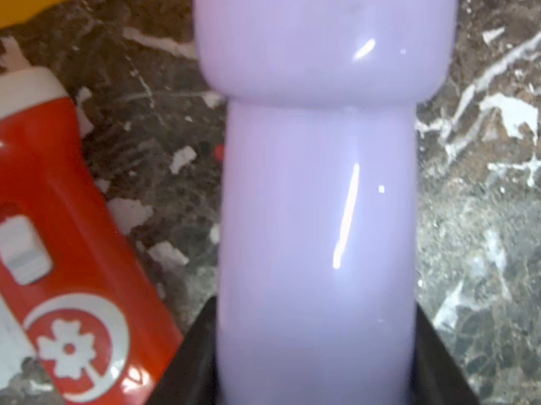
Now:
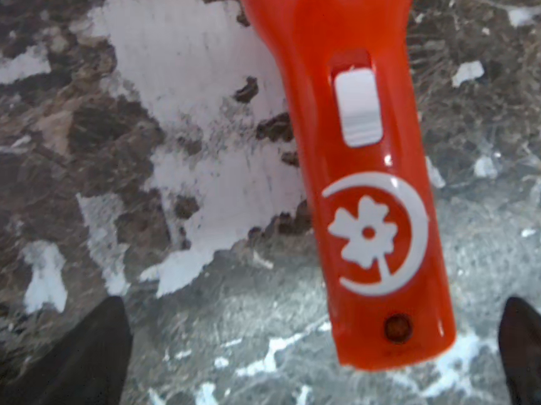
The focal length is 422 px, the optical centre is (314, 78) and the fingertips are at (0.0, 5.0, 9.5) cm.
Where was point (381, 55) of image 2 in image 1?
[33, 198]
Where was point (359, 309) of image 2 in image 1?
out of view
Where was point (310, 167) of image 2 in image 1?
[9, 309]
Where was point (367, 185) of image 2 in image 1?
[54, 310]
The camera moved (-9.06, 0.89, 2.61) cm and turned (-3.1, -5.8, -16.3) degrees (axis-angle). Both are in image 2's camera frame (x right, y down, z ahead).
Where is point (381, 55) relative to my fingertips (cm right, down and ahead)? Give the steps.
In image 1: (33, 198)
Lens distortion: small
Without the rotation = (33, 198) rotated by (3.1, 5.8, 16.3) degrees = (75, 96)
Disparity in x = 75 - 381 = -306 px
Pixels from centre = 75 - 314 = -239 px
Depth = (focal length * move right - pixels from centre * move ahead) / disparity = (422 * (-9.06) - (-239) * 2.61) / (-306) = (-3823.32 - (-623.79)) / (-306) = -3199.53 / (-306) = 10.5 cm
Right of the camera = (x - centre x) * depth / focal length = (381 - 314) * 10.5 / 422 = 1.7 cm
Down from the camera = (y - centre y) * depth / focal length = (55 - 78) * 10.5 / 422 = -0.6 cm
From the fingertips = (right, down, depth) - fingertips = (1.7, -0.6, 10.5) - (0.0, 5.0, 9.5) = (1.7, -5.6, 1.0) cm
Is that point where the fingertips would close? no
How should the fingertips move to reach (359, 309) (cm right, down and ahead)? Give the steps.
In image 1: out of view, so can't triangulate
Depth by eye: about 11.2 cm
Right of the camera: about 1.2 cm
Down from the camera: about 5.8 cm
From the fingertips = (right, down, depth) - fingertips = (1.2, 5.8, 11.2) - (0.0, 5.0, 9.5) = (1.2, 0.8, 1.7) cm
Is that point where the fingertips would close? maybe
